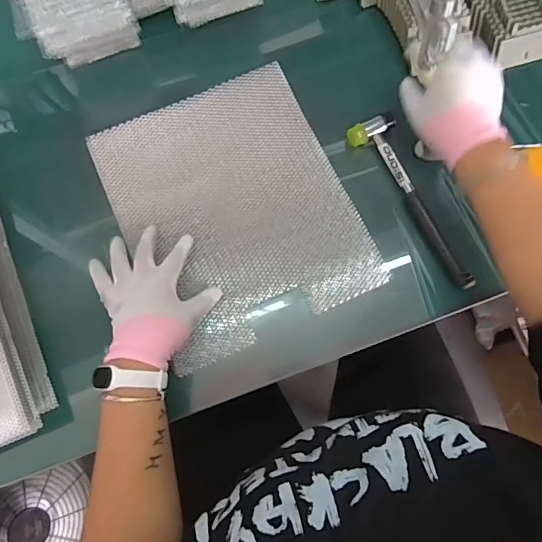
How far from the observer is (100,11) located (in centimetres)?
51.8

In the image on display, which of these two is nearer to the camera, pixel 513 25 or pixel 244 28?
pixel 513 25

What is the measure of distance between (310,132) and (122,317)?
326 mm

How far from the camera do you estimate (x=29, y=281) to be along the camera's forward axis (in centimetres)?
84.7

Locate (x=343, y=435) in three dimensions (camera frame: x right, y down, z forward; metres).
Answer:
(0.058, 0.131, 0.352)

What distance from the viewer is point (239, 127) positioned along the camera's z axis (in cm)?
58.0

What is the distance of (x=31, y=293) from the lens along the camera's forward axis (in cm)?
85.0

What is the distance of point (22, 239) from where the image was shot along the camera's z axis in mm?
846

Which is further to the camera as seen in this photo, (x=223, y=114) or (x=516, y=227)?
(x=223, y=114)

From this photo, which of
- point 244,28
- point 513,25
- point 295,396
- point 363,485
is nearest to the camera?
point 363,485

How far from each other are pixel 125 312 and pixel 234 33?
475 mm

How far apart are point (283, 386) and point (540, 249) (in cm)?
87.9

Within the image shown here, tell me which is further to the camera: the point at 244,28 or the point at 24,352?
the point at 244,28

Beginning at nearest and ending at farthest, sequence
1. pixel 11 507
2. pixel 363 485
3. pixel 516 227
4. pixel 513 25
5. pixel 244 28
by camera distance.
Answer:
pixel 363 485 < pixel 516 227 < pixel 513 25 < pixel 244 28 < pixel 11 507

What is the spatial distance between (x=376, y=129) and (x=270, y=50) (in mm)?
269

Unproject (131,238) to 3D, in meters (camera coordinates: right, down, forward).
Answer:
(-0.172, -0.040, 0.545)

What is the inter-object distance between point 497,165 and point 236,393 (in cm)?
41.1

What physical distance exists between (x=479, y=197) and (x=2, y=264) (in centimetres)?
55.0

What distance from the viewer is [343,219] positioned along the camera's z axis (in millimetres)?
547

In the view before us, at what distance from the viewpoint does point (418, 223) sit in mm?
544

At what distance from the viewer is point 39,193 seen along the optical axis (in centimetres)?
88.5

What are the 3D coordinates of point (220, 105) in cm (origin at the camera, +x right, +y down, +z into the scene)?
(-6.7, -22.0, 58.7)

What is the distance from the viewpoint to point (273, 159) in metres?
0.57
